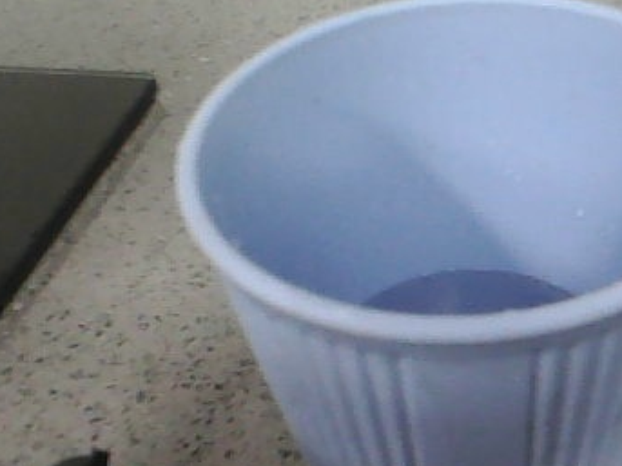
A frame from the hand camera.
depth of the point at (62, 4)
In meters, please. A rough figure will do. Approx. 0.43 m
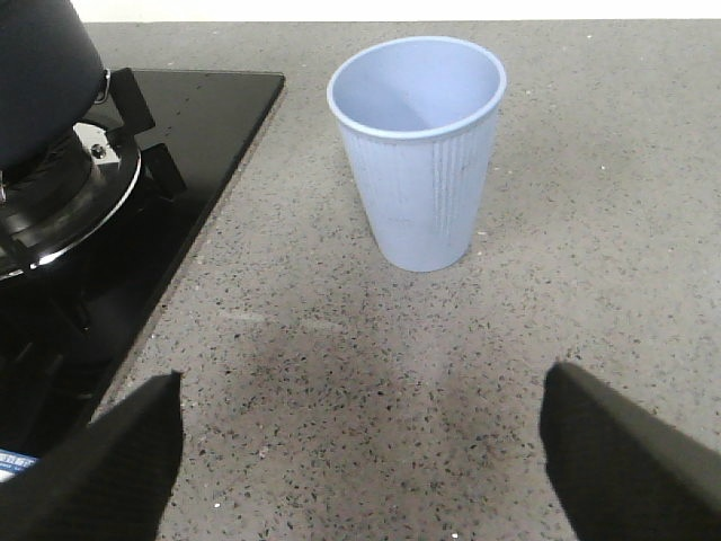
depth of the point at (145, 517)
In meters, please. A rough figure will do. Approx. 0.10 m
